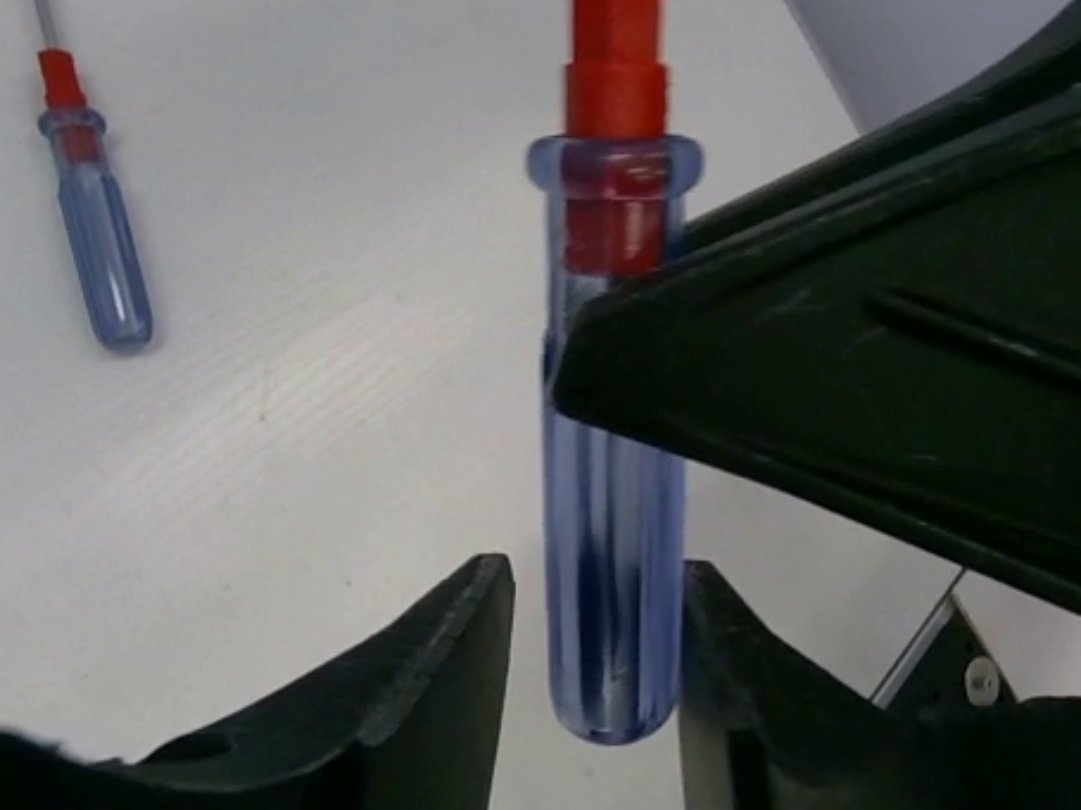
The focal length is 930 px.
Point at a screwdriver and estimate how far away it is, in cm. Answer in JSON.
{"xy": [93, 207], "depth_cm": 30.7}
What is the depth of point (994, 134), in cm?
9.5
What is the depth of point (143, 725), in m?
0.304
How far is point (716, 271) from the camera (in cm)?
9.9
